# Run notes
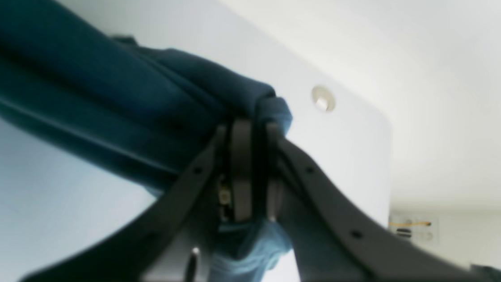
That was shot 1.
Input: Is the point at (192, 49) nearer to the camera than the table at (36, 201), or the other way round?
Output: the table at (36, 201)
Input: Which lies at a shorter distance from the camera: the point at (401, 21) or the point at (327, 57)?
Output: the point at (401, 21)
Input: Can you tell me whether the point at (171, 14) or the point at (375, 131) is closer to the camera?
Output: the point at (171, 14)
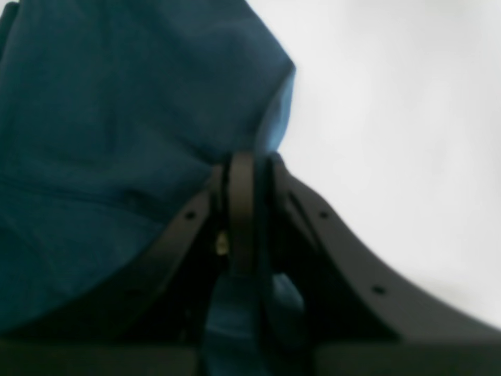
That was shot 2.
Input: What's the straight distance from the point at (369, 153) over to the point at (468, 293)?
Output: 60 mm
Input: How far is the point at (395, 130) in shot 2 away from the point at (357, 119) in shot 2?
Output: 15 mm
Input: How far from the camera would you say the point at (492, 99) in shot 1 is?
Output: 549 mm
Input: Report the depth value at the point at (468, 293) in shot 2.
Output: 98 mm
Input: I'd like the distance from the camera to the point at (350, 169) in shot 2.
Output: 110 mm
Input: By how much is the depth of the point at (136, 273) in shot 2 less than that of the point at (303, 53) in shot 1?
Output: 486 mm
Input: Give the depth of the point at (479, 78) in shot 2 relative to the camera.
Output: 99 mm
